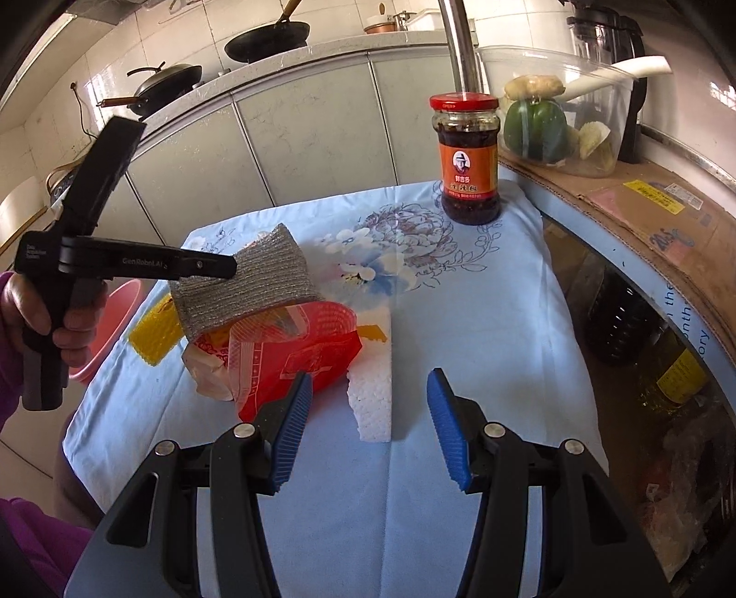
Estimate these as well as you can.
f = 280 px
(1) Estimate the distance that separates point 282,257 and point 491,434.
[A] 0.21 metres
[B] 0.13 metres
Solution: A
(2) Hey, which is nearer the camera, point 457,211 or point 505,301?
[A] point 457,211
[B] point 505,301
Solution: B
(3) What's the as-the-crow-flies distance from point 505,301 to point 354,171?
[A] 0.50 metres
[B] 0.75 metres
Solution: B
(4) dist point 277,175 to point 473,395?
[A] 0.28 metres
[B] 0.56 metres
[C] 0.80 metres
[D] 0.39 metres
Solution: C
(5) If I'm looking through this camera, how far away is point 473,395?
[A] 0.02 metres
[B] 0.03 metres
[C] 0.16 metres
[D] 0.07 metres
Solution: C
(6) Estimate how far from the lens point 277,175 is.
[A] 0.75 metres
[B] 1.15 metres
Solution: A
